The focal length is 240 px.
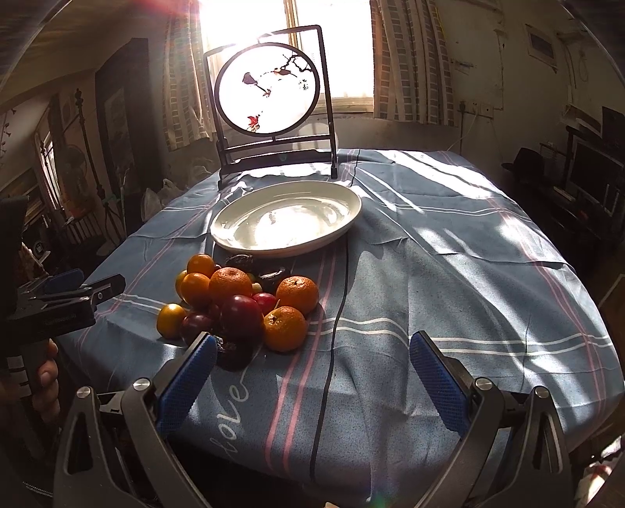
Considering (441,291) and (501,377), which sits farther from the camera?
(441,291)

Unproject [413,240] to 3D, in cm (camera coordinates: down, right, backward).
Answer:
(-3.5, 13.3, -30.5)

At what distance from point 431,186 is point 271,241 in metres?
0.403

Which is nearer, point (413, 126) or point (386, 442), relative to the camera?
point (386, 442)

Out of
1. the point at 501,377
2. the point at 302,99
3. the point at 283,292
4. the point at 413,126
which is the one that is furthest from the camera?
the point at 413,126

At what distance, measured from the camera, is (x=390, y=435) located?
0.131 m

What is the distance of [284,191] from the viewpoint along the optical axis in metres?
0.487

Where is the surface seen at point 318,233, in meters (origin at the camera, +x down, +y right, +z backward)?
(-0.050, 0.007, -0.367)

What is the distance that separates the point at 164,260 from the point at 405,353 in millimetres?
411

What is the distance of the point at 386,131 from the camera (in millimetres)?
1102

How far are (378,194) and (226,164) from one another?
491 millimetres

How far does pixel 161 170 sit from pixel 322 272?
1.789 metres

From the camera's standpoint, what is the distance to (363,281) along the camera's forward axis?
26.4cm

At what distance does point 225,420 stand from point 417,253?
27.8 centimetres

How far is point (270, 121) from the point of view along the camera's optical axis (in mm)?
597

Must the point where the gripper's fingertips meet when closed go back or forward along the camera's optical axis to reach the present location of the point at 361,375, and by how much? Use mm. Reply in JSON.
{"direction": "forward", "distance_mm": 36}

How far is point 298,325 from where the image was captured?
20.9cm

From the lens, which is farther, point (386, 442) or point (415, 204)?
point (415, 204)

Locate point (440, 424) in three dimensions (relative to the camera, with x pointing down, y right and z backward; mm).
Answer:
(115, 92, -130)

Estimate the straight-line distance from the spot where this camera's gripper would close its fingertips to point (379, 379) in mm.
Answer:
74

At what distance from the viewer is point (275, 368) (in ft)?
0.633

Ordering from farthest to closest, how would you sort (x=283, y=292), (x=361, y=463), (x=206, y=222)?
(x=206, y=222) > (x=283, y=292) > (x=361, y=463)

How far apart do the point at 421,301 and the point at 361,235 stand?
148 mm

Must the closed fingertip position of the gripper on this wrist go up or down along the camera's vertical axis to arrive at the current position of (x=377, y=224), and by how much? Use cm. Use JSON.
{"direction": "up", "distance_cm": 10.1}

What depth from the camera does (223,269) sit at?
0.766ft

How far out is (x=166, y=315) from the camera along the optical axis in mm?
223

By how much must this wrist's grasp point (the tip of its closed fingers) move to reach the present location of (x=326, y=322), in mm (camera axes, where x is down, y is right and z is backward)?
(19, 11, -104)
